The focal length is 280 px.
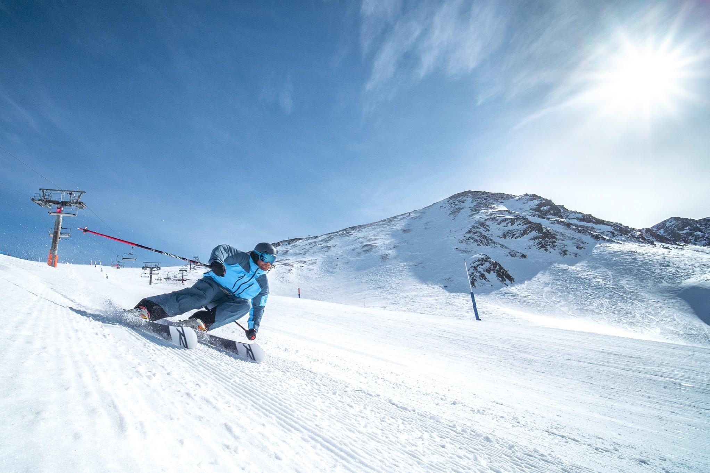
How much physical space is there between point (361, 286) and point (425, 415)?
29.0 meters

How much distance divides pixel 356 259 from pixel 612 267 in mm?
31098

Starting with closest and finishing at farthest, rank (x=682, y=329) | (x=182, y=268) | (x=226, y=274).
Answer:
(x=226, y=274) < (x=682, y=329) < (x=182, y=268)

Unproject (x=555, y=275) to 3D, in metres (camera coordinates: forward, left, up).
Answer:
(31.72, -22.72, -4.45)

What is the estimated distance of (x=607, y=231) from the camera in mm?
54594

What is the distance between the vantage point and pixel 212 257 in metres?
3.80

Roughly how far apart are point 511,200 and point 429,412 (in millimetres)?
88887

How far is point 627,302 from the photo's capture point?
75.6 ft

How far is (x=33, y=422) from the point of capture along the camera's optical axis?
2.76 ft

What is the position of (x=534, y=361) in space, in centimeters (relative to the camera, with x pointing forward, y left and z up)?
(617, -396, -276)

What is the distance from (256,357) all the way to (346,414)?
153 cm

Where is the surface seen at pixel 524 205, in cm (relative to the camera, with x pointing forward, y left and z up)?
(7262, -4401, 793)

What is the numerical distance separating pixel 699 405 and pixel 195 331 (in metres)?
7.10

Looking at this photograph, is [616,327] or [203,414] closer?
[203,414]

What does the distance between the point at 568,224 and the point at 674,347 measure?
174 feet

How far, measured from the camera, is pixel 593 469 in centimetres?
203

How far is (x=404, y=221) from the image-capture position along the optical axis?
72438mm

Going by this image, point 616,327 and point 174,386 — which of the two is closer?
point 174,386

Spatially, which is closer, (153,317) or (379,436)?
(379,436)

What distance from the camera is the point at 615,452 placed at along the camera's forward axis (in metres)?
2.44

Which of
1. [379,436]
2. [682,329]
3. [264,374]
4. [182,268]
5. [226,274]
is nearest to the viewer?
[379,436]

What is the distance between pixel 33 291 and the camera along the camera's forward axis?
3.67 metres

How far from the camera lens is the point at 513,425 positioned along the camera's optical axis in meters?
2.70
